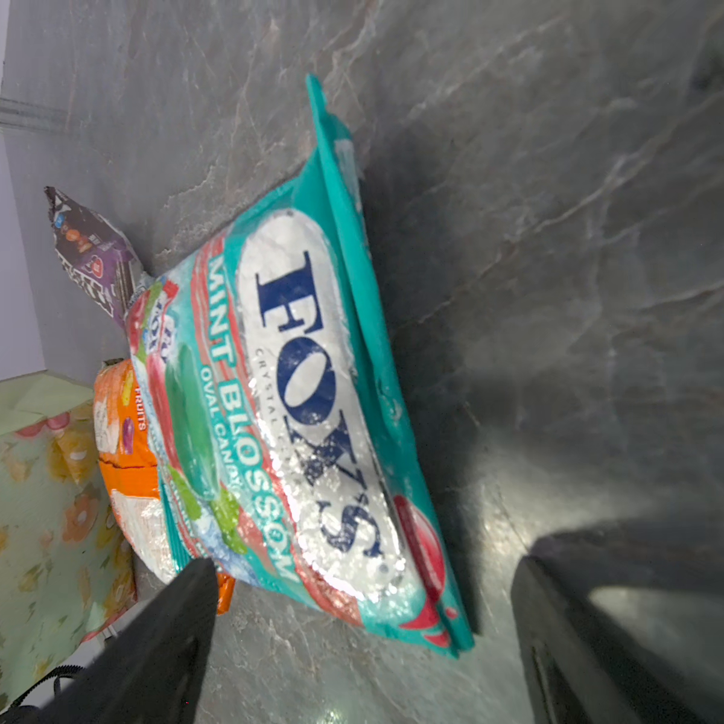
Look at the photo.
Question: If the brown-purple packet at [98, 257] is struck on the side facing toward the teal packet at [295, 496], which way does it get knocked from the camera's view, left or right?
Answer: left

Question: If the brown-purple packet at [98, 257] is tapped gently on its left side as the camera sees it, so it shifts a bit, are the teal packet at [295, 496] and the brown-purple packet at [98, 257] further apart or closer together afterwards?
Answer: closer together

